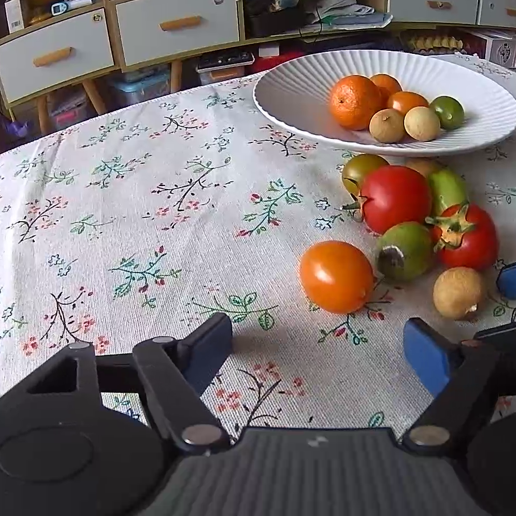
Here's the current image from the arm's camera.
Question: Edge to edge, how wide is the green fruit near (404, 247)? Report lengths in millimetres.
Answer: About 27 millimetres.

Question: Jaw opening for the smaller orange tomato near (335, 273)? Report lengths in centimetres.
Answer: My estimate is 3.3 centimetres.

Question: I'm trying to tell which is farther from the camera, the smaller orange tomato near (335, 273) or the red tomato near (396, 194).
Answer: The red tomato is farther.

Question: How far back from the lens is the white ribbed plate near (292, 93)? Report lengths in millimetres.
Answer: It's about 306 millimetres away.

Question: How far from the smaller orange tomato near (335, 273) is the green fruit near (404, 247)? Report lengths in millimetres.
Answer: My estimate is 39 millimetres.

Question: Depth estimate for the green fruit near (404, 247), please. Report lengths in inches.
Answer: Looks like 6.9 inches.

